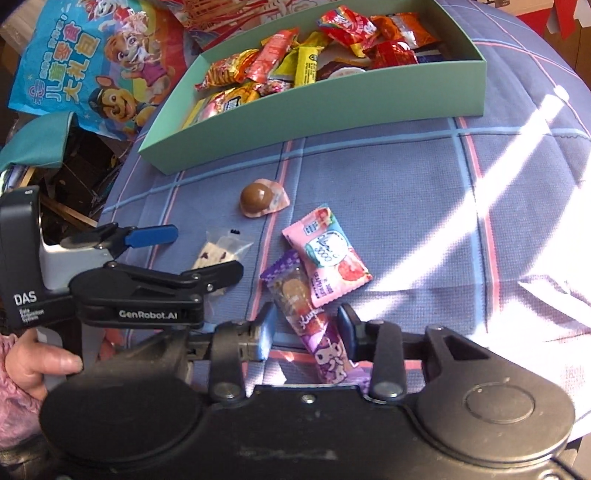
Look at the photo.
<question>camera to the green box at column 332, row 99 distance pls
Round it.</question>
<answer>21cm</answer>
<question>Between the purple candy packet at column 314, row 325 and the chocolate ball candy at column 260, row 197, what's the distance? Round it.</question>
<answer>12cm</answer>
<question>For this photo, is pixel column 518, row 164 or pixel column 198, row 355 closer to the camera?</question>
<answer>pixel column 198, row 355</answer>
<question>So how far away from us is the purple candy packet at column 314, row 325 in this picture? Round it.</question>
<answer>16cm</answer>
